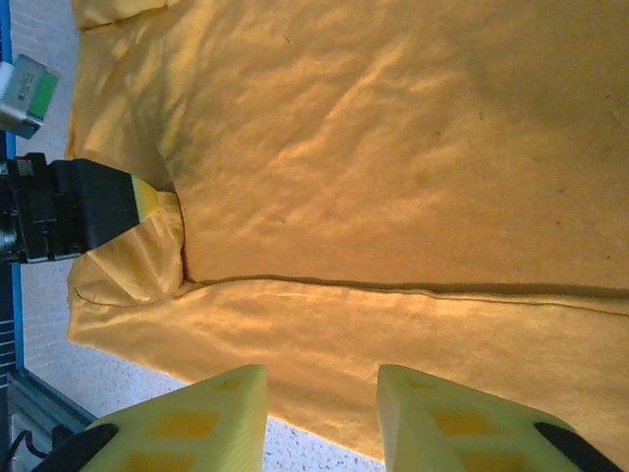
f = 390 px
Is pixel (161,53) farther from the camera than pixel (334,411)? (Y/N)
Y
Is the shirt @ (373,147) at a shallower depth than pixel (59,281)? (Y/N)
Y
Compute the norm of the vector from pixel (319,44) to the shirt @ (373,147). Reply in plain English.
About 7.9 centimeters.
